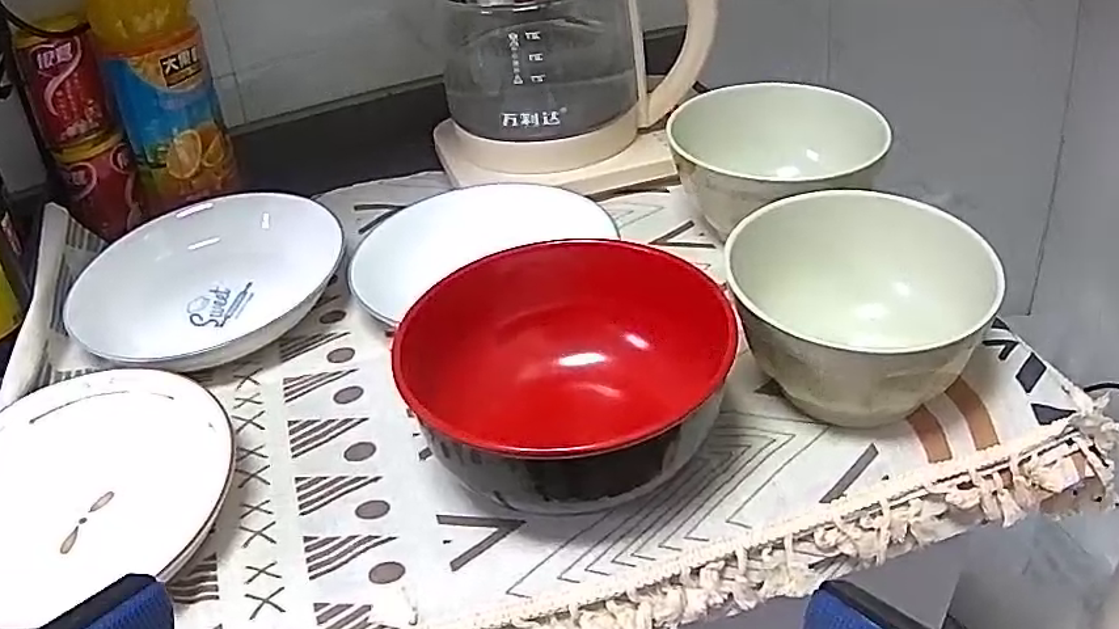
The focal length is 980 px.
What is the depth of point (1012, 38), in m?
1.001
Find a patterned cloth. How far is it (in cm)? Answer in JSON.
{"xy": [351, 574], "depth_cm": 47.3}
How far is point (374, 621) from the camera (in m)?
0.453
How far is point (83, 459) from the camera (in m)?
0.558
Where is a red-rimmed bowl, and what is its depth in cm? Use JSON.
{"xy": [562, 374], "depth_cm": 53.7}
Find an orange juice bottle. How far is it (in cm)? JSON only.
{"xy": [155, 66], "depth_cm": 69.6}
